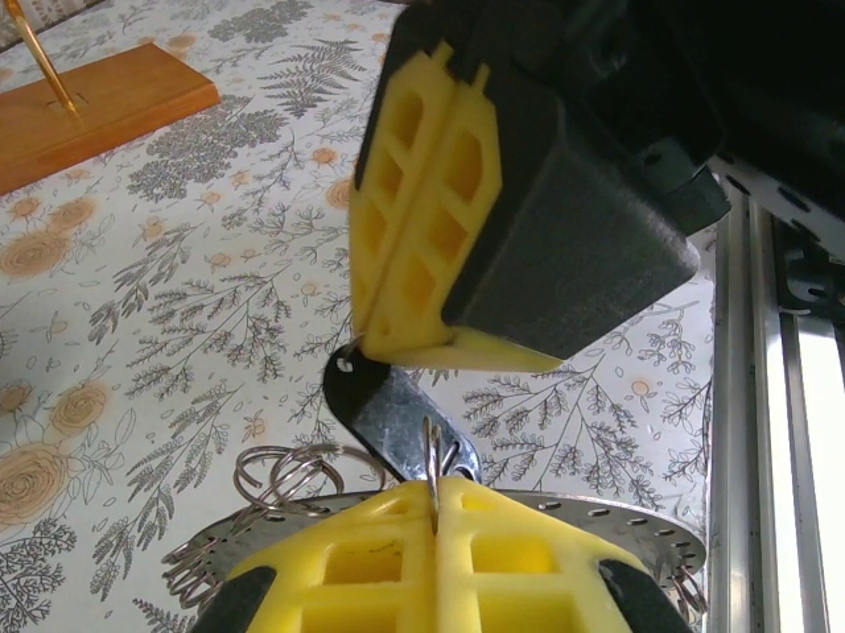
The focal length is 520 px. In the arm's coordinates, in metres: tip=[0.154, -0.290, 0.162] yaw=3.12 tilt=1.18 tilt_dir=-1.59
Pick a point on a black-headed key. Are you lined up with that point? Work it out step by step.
Black-headed key: at (376, 402)
Spot straight below the gripper: below the picture
Gap right in the picture ≈ -0.013 m
Gap up in the picture ≈ 0.026 m
Picture right, in the arm's axes = (cos(yaw), sin(yaw)) = (cos(3.12), sin(3.12)) = (-1.000, 0.022)
Picture up, in the arm's axes = (-sin(yaw), cos(yaw)) = (-0.022, -1.000)
Move = gap right * picture right + gap up * picture up = -0.013 * (-1.000, 0.022) + 0.026 * (-0.022, -1.000) = (0.012, -0.026) m
Goal = tip + move = (0.154, -0.290) + (0.012, -0.026) = (0.166, -0.316) m
Length of the move = sqrt(0.012^2 + (-0.026)^2) = 0.029 m
Lined up (within 0.02 m)? 0.029 >= 0.02, so no
